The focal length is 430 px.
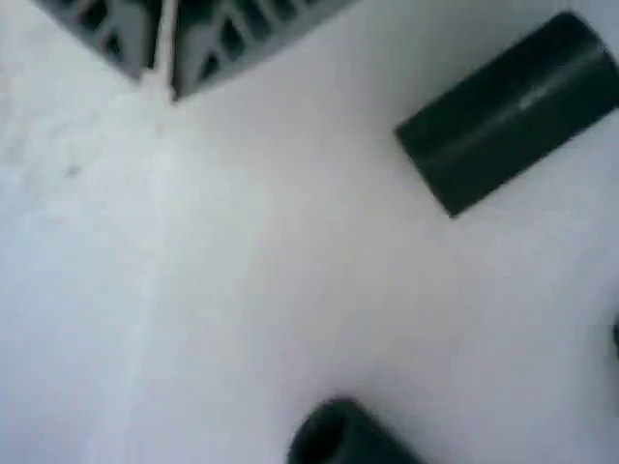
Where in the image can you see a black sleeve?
[509, 127]

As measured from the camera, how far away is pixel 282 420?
0.16 meters

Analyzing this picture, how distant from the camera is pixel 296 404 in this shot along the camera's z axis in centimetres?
15.9

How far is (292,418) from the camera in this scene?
15.6cm
